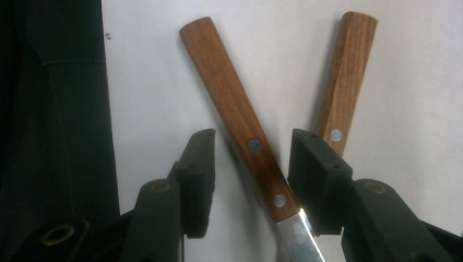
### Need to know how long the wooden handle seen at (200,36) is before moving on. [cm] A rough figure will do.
Probably 10 centimeters.

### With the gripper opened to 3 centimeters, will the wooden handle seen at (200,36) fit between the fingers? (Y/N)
Y.

